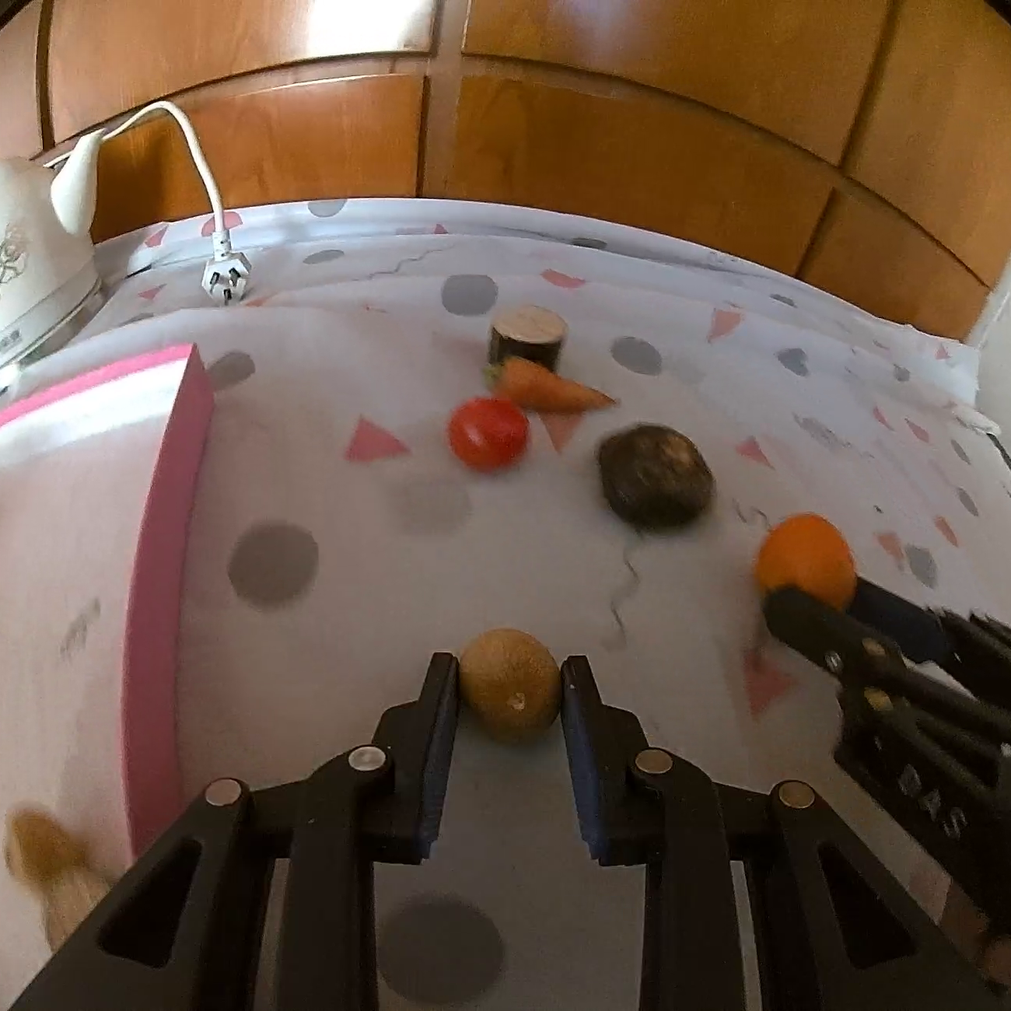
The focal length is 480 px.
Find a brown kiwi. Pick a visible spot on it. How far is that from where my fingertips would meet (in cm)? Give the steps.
Where the fingertips would meet: pixel (505, 666), depth ≈ 13.1 cm
Brown kiwi: pixel (508, 675), depth ≈ 10.7 cm
Forward = object depth - fingertip depth = 10.7 - 13.1 = -2.4 cm
Right of the fingertips ≈ 0.1 cm
Down from the fingertips ≈ -0.4 cm
Total distance = √(forward² + right² + down²) = √((-2.4)² + 0.1² + (-0.4)²) = 2.4 cm
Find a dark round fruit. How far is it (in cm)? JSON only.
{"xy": [655, 479], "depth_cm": 16.4}
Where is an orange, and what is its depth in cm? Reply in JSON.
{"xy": [802, 552], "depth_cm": 14.0}
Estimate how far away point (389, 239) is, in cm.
30.1
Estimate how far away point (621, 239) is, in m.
0.345
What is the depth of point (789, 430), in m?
0.239
